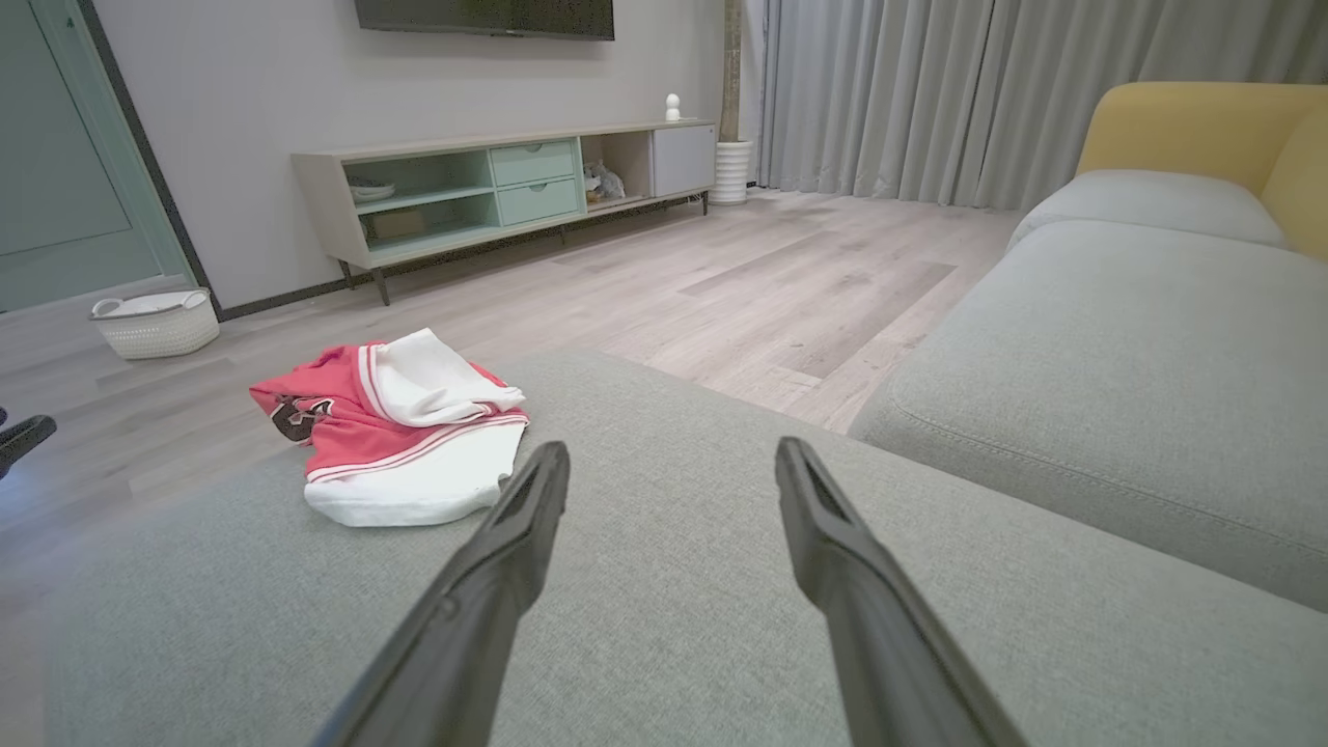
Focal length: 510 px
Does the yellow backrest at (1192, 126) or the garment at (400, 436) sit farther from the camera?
the yellow backrest
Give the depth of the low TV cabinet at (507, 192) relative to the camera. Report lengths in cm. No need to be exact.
206cm
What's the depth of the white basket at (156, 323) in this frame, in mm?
1510mm
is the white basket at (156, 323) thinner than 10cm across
no
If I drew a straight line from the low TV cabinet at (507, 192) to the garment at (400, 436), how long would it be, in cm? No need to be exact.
194cm
